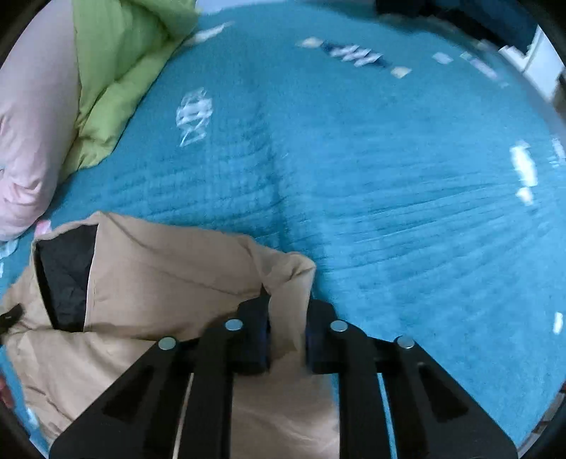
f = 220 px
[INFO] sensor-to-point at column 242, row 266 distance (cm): 12.6
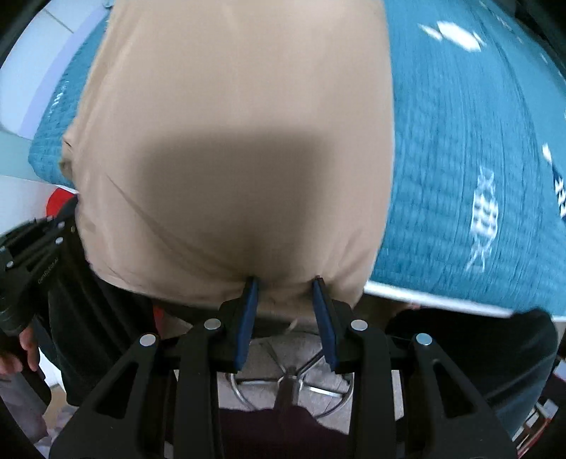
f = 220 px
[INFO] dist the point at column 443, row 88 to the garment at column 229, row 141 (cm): 15.3
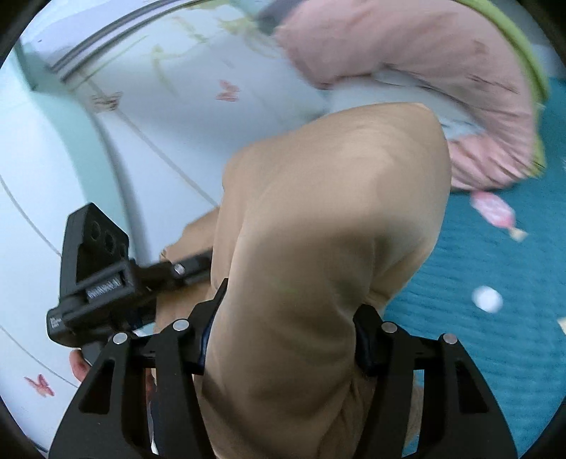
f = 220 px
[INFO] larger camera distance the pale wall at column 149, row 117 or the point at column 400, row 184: pale wall at column 149, row 117
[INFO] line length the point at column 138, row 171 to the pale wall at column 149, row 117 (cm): 16.0
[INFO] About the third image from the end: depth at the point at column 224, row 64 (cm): 23.2
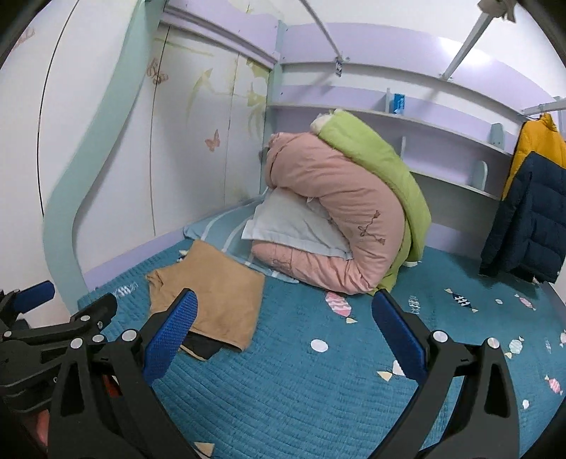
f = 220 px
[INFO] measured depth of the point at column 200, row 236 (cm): 79.2
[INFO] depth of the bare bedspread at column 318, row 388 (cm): 34.2
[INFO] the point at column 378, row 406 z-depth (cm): 29.2
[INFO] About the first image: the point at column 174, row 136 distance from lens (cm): 18.4
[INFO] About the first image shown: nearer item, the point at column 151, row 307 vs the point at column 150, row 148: point at column 151, row 307
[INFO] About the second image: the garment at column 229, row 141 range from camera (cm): 10.3
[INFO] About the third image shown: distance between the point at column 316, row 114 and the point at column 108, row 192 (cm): 83.3
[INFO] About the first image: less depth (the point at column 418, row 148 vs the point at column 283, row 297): point at column 283, row 297
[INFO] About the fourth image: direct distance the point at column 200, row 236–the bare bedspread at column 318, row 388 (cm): 65.5
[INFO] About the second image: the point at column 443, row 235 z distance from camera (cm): 11.4
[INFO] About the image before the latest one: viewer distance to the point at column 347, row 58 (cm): 29.0
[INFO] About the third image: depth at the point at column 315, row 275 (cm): 7.8
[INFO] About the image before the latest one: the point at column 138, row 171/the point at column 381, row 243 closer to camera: point at column 381, row 243
